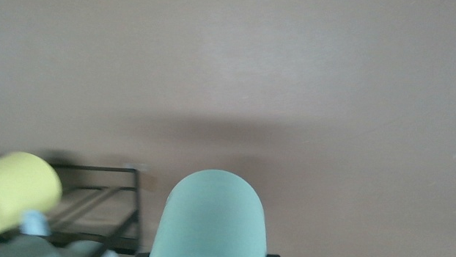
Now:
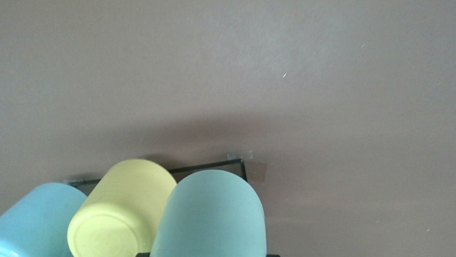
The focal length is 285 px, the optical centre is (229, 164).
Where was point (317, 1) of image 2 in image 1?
[211, 52]
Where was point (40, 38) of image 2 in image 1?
out of view
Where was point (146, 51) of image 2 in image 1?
[67, 64]
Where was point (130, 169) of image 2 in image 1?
[12, 161]
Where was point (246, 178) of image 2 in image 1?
[138, 186]
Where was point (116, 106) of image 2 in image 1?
[37, 104]
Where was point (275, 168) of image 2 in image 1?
[163, 183]
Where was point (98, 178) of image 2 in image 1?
hidden
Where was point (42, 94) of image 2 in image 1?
out of view
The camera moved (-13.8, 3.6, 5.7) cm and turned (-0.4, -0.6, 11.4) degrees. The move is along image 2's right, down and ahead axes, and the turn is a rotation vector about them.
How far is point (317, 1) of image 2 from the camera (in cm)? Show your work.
Same point in image 1: (211, 52)
Lens distortion: small
Corrected for the turn = (211, 52) rotated by (0.4, 0.6, -11.4) degrees = (192, 55)
Shift in x = 192 − 317 = -125 px
Pixels from centre = 192 − 229 = -37 px
Depth = (focal length × move right − pixels from centre × move ahead) ÷ shift = (285 × (-13.8) − (-37) × 5.7) ÷ (-125) = (-3933 − (-210.9)) ÷ (-125) = -3722.1 ÷ (-125) = 29.8 cm
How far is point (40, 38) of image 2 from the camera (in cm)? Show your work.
Same point in image 1: out of view, so can't triangulate
Depth ≈ 31.1 cm
